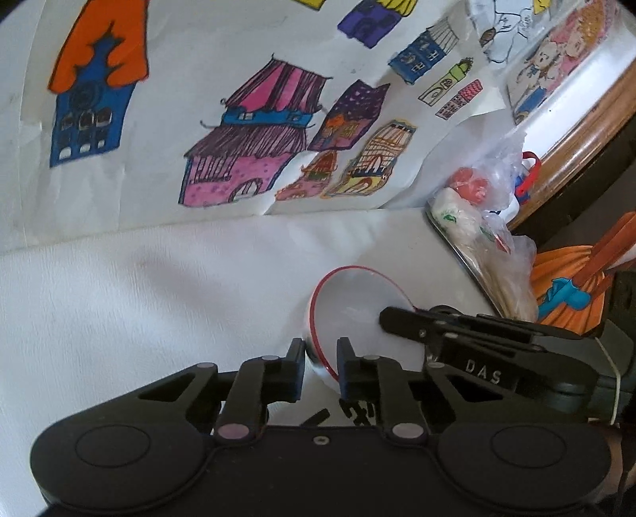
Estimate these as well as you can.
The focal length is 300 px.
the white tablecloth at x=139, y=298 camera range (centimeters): 14.3
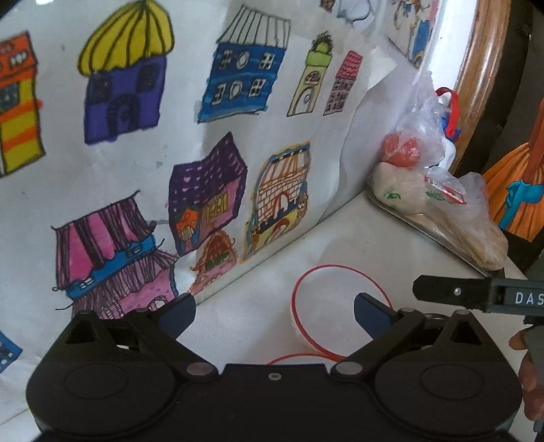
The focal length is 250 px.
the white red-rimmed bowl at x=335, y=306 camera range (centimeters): 23.8
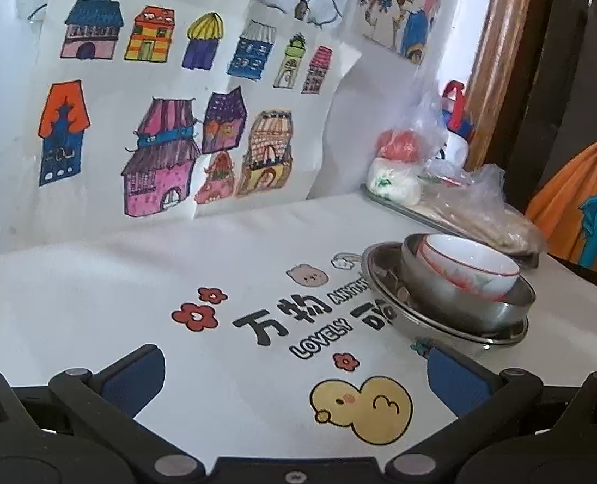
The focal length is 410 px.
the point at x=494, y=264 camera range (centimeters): 33.0
